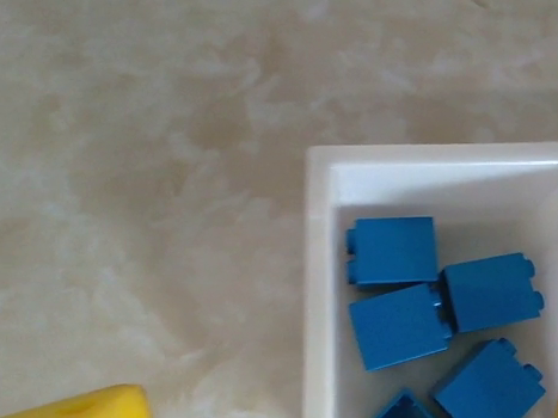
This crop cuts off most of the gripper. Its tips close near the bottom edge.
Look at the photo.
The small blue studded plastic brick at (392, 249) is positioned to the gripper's right.
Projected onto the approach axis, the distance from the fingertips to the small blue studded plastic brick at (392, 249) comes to 13.3 cm.
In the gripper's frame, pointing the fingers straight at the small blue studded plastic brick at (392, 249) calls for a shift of 1.9 cm right and 3.1 cm down.
